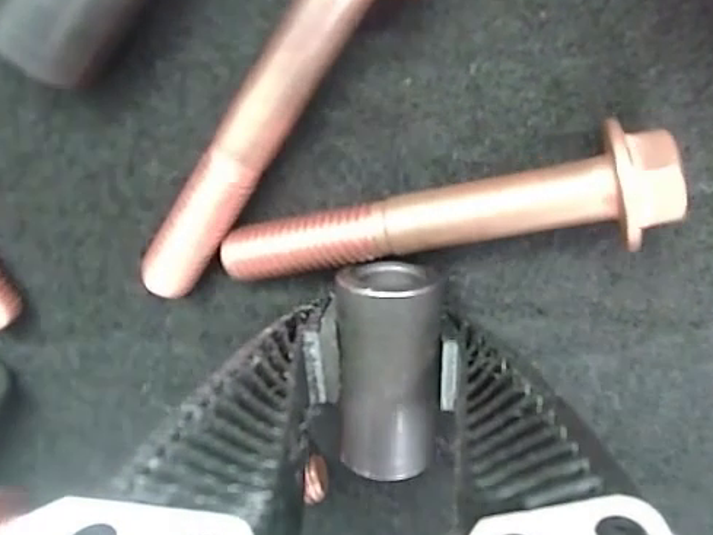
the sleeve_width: 0.016m.
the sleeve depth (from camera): 0.112m.
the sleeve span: 0.038m.
